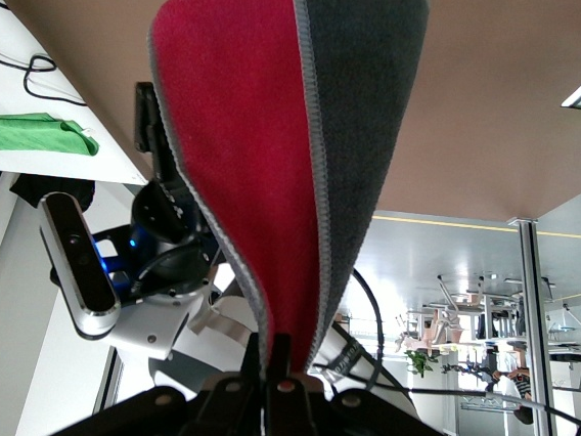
Between the surface at (154,190) and the surface at (199,5), the more distant from the lens is the surface at (154,190).
The depth at the surface at (145,416) is 10.4 centimetres.
Out of the surface at (186,261) and the surface at (261,57), closest to the camera is the surface at (261,57).
In the real scene, the surface at (389,24) and the surface at (186,261) are separated by 30.3 centimetres, point to point.
As far as I can tell, the surface at (389,24) is 16.4 centimetres from the camera.
Seen from the camera, the surface at (384,37) lies at a depth of 16.4 centimetres.
